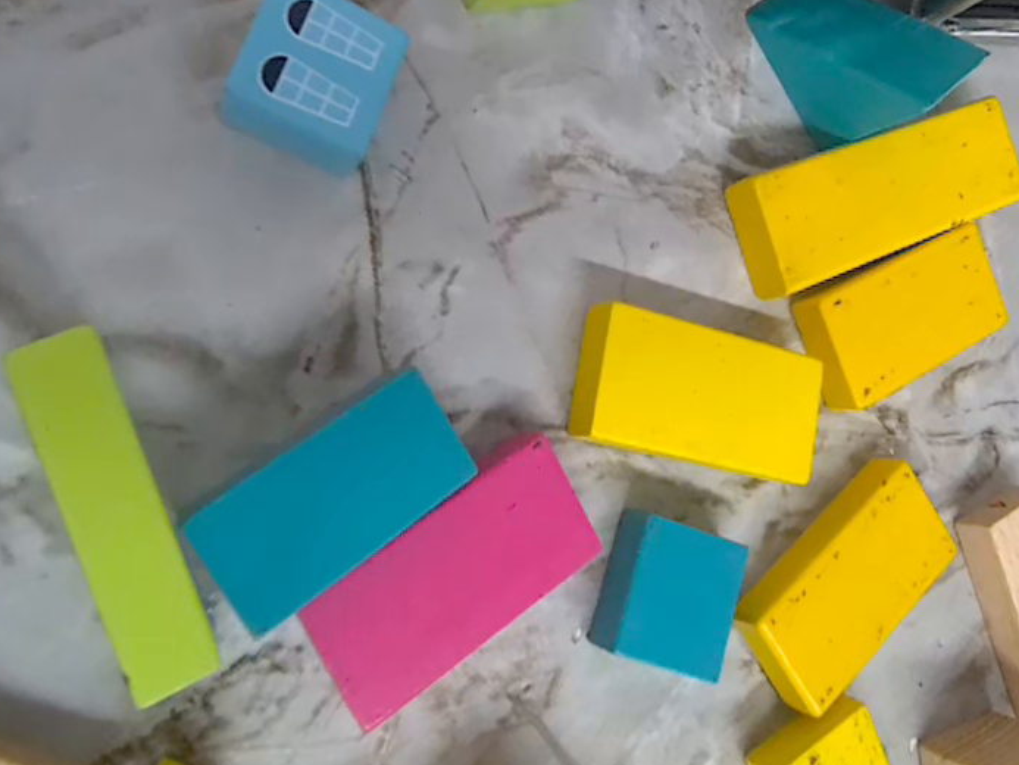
- larger camera distance the light-blue cube @ (313, 74) or the yellow bar @ (893, 190): the yellow bar
- breadth of the yellow bar @ (893, 190): 2.9 cm
